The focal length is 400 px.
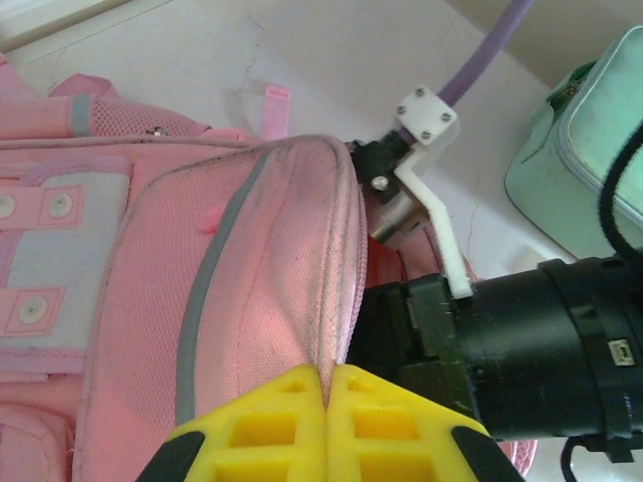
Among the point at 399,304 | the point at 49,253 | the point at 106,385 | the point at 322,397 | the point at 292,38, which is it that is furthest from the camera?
the point at 292,38

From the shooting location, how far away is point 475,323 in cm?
12.7

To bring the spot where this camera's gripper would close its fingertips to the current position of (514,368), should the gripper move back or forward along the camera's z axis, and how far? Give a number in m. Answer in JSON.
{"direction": "forward", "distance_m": 0.030}

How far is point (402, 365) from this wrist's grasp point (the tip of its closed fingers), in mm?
29

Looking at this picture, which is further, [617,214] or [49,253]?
[617,214]

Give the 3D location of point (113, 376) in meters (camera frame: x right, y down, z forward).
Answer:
(-0.091, 0.059, 0.170)

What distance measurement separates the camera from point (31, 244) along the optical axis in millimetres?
215

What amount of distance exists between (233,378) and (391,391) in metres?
0.052

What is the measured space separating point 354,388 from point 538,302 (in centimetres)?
8.1

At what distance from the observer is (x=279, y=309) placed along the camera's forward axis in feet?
0.356

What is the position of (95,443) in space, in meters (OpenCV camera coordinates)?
(-0.095, 0.085, 0.165)

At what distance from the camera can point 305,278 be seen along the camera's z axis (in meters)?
0.106

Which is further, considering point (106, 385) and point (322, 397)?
point (106, 385)

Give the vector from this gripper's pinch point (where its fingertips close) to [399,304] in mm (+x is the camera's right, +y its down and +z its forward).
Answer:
(22, -15, 28)

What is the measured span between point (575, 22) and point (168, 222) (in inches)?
22.22

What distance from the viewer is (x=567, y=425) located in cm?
12.2

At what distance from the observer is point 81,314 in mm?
198

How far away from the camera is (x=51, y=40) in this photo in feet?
1.269

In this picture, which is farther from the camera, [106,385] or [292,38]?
[292,38]

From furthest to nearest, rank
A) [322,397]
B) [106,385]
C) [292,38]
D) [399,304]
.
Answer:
[292,38] → [106,385] → [399,304] → [322,397]

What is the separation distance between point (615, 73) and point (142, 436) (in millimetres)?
505

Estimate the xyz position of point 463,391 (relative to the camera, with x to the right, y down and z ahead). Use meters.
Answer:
(0.037, 0.040, 0.103)

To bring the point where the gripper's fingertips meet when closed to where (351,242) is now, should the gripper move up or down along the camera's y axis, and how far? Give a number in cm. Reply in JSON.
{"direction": "up", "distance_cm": 3.4}

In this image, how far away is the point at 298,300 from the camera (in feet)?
0.342

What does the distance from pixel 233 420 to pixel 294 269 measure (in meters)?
0.049

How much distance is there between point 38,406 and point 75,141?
0.506 feet

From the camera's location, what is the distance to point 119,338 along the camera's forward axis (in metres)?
0.174
